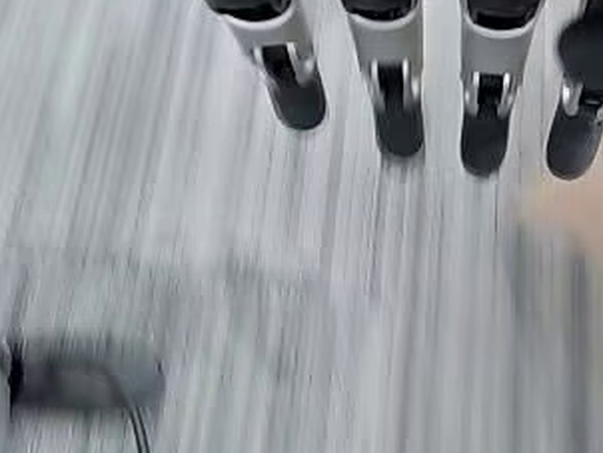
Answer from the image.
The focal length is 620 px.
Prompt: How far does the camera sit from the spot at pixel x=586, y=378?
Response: 637 mm

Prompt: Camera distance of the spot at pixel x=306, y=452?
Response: 570 mm

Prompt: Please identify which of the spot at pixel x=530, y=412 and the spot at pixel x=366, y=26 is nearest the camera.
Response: the spot at pixel x=366, y=26

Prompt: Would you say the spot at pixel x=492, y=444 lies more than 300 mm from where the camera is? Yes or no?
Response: yes

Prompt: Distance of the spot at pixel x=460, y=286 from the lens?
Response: 654 mm

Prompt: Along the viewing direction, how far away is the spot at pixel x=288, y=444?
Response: 571 mm

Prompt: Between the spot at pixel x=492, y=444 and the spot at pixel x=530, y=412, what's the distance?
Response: 57 mm

